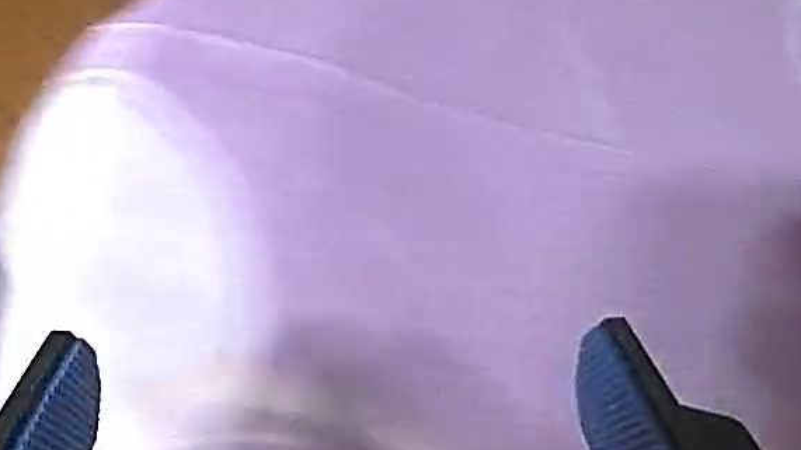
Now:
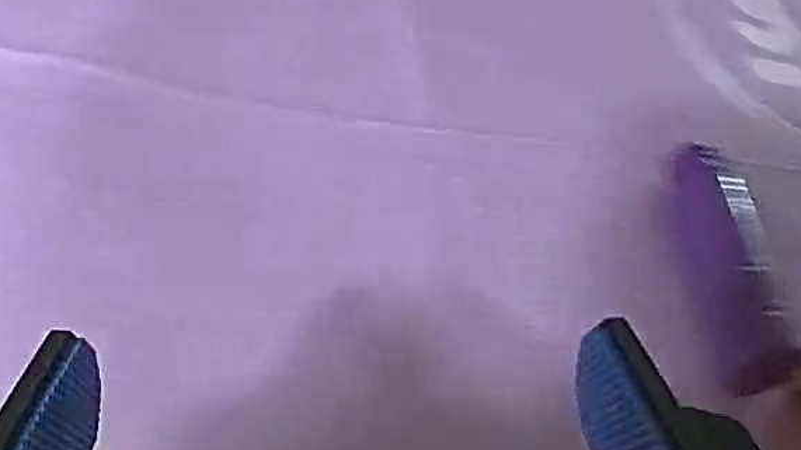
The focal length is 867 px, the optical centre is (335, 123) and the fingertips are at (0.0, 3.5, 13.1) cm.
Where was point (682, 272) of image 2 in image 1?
out of view
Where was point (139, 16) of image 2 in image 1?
[365, 25]
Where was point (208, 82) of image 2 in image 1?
[432, 91]
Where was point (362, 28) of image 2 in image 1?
[548, 53]
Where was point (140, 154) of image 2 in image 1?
[385, 152]
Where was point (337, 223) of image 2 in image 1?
[548, 226]
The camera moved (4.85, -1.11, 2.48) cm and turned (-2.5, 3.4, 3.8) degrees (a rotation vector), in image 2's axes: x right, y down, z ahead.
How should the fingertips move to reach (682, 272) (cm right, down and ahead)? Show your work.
In image 1: out of view, so can't triangulate
Depth ~ 24.1 cm
Right of the camera ~ 10.3 cm
Down from the camera ~ 4.4 cm
Offset = (right, down, depth) - fingertips = (10.3, 4.4, 24.1) - (0.0, 3.5, 13.1) = (10.3, 0.9, 11.0) cm
If I closed now, would that point be between the fingertips? no
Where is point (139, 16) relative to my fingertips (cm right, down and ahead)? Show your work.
In image 1: (365, 25)
Lens distortion: small
Without the rotation = (365, 25) rotated by (2.5, -3.4, -3.8) degrees = (306, -14)
Parallax in x = 306 - 139 = 167 px
Pixels from centre = 306 - 335 = -29 px
Depth = (focal length * move right - pixels from centre * move ahead) / parallax = (867 * 4.85 - (-29) * 2.48) / 167 = (4204.95 - (-71.92)) / 167 = 4276.87 / 167 = 25.6 cm
Right of the camera ~ -5.9 cm
Down from the camera ~ -3.3 cm
Offset = (right, down, depth) - fingertips = (-5.9, -3.3, 25.6) - (0.0, 3.5, 13.1) = (-5.9, -6.8, 12.5) cm
If I closed now, would that point be between the fingertips? no
